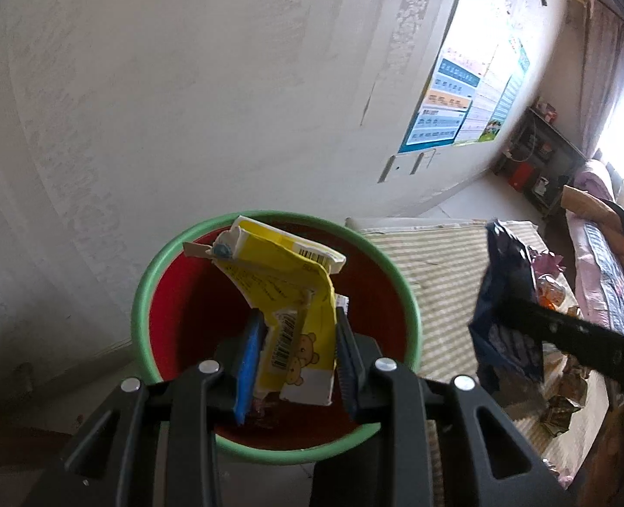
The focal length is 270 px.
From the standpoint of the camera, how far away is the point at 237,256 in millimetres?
131

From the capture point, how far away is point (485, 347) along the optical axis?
125 mm

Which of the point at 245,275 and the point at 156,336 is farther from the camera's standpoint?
the point at 156,336

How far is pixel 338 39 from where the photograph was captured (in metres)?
0.28

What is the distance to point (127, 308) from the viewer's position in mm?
409

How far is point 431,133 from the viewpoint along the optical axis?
2.193 ft

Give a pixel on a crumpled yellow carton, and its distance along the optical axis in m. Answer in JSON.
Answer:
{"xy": [287, 305], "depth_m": 0.129}

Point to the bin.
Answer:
[195,316]

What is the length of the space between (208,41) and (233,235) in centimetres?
23.2

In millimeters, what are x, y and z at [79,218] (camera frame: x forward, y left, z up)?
(238, 291, 43)

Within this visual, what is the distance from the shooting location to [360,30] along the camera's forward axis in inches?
11.21

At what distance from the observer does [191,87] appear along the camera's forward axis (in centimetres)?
23.0

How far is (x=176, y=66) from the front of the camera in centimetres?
19.9

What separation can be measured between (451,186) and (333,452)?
1.40m

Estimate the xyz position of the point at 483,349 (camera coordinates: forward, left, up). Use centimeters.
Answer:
(12.6, -10.1, -5.6)

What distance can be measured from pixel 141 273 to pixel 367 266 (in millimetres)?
357

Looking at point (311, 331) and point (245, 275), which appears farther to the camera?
point (245, 275)

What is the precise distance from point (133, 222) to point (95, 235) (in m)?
0.06

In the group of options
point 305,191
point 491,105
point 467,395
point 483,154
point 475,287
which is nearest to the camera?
point 467,395
